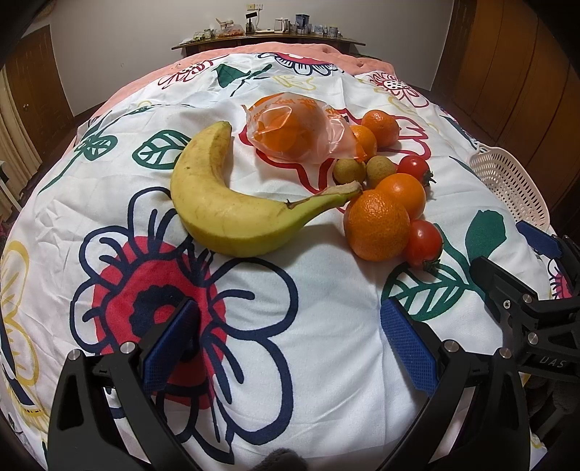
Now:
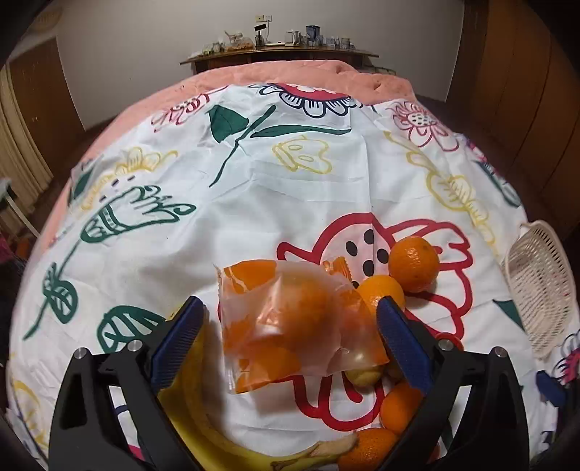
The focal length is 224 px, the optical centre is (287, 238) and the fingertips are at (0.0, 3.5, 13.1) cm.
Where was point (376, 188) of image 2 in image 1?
[349, 99]
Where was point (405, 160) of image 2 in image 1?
[372, 90]
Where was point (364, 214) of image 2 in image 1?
[341, 109]
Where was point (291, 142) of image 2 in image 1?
[286, 75]
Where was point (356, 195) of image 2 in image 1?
[334, 101]
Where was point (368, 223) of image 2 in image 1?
[343, 113]
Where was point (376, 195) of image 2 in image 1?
[349, 102]
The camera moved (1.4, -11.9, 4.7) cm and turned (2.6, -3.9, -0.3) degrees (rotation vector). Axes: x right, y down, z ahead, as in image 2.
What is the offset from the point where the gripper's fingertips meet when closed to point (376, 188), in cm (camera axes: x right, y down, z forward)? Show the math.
In image 1: (349, 99)
Lens distortion: too large to triangulate
Estimated depth ≈ 19.1 cm
Right of the camera ≈ 8.2 cm
Down from the camera ≈ -4.6 cm
Offset = (right, down, depth) - fingertips = (8.2, -4.6, 19.1) - (0.0, 3.5, 13.1) = (8.2, -8.1, 6.0) cm
Between the fingers? no
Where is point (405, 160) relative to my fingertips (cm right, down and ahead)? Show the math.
In image 1: (372, 90)
Lens distortion: too large to triangulate
Estimated depth ≈ 21.4 cm
Right of the camera ≈ 13.1 cm
Down from the camera ≈ -8.7 cm
Offset = (right, down, depth) - fingertips = (13.1, -8.7, 21.4) - (0.0, 3.5, 13.1) = (13.1, -12.2, 8.3) cm
Between the fingers? no
